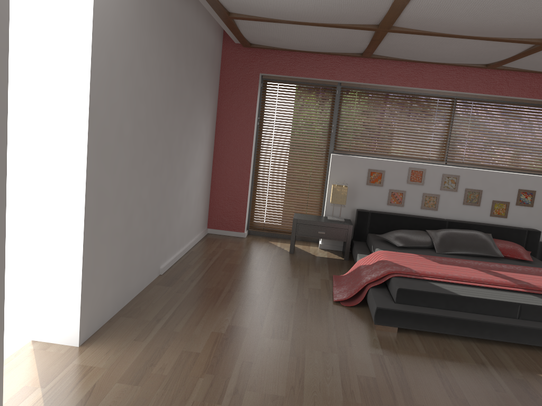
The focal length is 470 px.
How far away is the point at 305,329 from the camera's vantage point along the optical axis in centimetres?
343

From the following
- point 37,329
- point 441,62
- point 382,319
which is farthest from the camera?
point 441,62

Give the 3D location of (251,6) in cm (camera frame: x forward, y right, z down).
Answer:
(363, -15, -153)

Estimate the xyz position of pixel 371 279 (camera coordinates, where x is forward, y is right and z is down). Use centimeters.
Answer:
(400, 86, 65)

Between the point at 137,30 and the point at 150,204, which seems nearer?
the point at 137,30

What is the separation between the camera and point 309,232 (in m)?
5.51

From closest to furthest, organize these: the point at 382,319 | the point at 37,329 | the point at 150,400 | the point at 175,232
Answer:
the point at 150,400 < the point at 37,329 < the point at 382,319 < the point at 175,232

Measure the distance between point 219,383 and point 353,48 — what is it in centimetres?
372

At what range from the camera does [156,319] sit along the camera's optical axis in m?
3.34

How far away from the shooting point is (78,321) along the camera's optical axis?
2.81 metres

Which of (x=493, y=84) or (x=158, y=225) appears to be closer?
(x=158, y=225)

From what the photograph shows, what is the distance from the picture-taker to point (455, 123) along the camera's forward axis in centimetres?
593

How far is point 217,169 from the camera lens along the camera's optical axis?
606 centimetres

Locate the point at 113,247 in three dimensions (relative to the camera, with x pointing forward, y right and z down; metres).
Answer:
(3.19, -1.07, 0.30)

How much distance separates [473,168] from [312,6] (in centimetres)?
340

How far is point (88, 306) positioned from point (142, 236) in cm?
91

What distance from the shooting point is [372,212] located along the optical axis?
18.6 feet

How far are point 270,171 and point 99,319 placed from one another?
3500mm

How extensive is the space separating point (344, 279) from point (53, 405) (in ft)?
9.70

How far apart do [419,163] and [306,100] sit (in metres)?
1.64

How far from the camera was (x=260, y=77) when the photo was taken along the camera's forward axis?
19.4ft

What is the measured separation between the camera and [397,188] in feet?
19.0

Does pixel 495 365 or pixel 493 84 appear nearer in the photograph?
pixel 495 365
